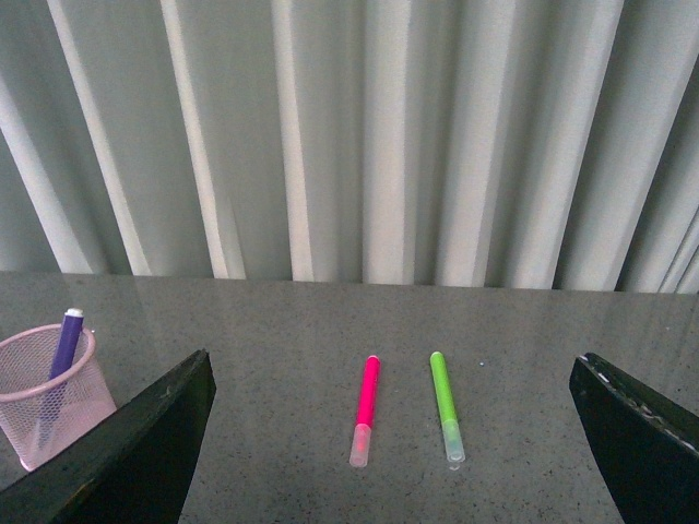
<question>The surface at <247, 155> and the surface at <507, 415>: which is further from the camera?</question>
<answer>the surface at <247, 155></answer>
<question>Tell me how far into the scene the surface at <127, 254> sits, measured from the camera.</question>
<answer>65.9 centimetres</answer>
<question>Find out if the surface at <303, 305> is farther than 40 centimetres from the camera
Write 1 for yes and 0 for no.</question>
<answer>1</answer>
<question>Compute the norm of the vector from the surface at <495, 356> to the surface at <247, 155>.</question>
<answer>41.5 centimetres</answer>
